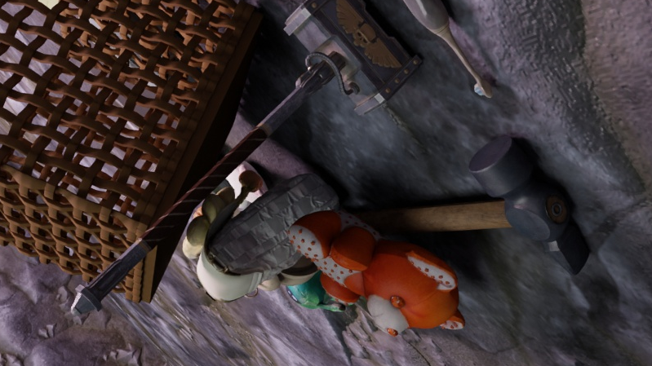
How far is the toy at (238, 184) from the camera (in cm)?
95.8
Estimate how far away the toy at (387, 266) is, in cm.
75.0
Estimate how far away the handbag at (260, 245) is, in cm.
84.7
